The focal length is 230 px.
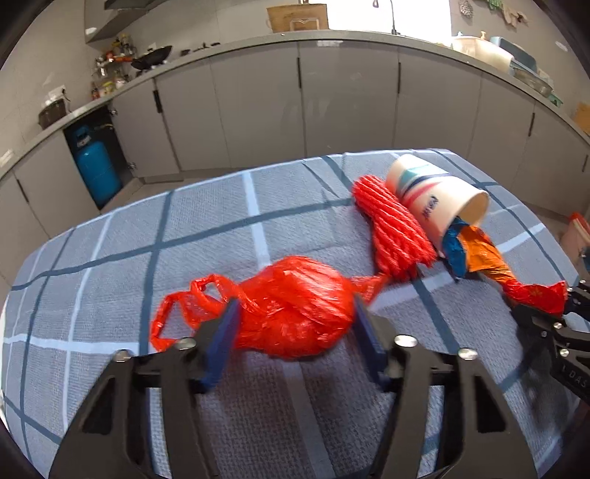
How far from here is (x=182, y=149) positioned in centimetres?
116.9

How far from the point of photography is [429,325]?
4.92 inches

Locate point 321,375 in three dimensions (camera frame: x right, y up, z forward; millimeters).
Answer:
(16, -75, 111)

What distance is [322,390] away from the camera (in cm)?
10.5

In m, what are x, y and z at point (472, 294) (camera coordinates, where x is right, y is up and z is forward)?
(0.142, -0.042, 0.135)

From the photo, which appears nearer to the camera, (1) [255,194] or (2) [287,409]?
(2) [287,409]

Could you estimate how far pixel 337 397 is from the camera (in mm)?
101

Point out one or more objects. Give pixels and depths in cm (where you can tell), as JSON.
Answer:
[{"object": "bunched red plastic bag", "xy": [291, 306], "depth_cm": 10.2}, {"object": "blue gas bottle", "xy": [94, 166]}, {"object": "red foam net sleeve", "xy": [393, 225]}]

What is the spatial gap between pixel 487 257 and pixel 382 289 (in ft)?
0.321

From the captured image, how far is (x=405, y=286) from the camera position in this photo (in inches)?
5.81

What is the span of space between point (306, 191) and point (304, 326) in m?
0.161

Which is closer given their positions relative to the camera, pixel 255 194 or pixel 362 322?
pixel 362 322

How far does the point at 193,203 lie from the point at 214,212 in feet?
0.130

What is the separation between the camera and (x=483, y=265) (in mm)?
134

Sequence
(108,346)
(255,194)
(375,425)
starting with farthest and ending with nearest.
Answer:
(255,194) > (108,346) > (375,425)

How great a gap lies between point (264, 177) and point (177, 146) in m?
1.222

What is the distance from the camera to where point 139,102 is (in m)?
0.942

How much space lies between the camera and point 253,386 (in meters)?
0.109
